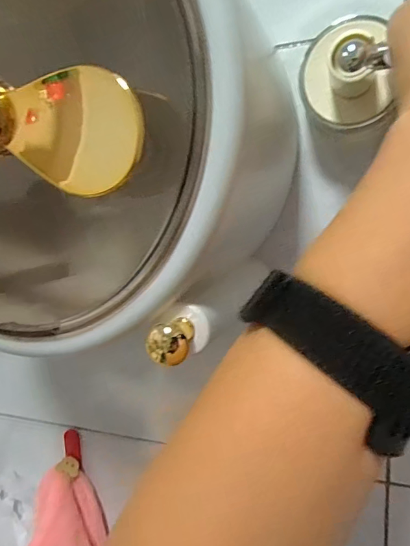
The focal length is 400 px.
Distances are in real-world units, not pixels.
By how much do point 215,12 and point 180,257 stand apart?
89mm

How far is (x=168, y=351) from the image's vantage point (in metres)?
0.16

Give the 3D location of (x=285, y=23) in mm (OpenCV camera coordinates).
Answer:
(51, -158, 255)

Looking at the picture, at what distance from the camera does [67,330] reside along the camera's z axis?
188 mm

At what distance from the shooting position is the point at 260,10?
10.08 inches

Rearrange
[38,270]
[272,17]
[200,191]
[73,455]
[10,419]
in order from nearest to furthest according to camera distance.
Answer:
[200,191], [272,17], [38,270], [73,455], [10,419]

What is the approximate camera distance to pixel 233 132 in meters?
0.15

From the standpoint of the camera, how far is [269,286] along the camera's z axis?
0.13 m

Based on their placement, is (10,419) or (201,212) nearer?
(201,212)

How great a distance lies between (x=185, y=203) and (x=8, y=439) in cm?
37.3

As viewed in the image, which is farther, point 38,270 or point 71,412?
point 71,412

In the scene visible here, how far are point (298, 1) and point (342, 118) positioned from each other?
0.09 meters

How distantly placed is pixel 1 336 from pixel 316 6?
26.5 cm

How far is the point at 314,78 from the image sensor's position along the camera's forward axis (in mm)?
230

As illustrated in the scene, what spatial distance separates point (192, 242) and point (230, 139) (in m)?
0.04

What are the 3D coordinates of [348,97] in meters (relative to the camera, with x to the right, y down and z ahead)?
(0.082, -0.100, 0.229)

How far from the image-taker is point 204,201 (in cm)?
15.5

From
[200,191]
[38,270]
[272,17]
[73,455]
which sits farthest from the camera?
[73,455]

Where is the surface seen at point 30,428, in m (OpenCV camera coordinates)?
(-0.177, 0.158, 0.409)

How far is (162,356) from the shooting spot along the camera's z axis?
16.3cm

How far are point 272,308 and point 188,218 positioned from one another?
0.169 feet

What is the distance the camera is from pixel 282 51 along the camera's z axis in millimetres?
259
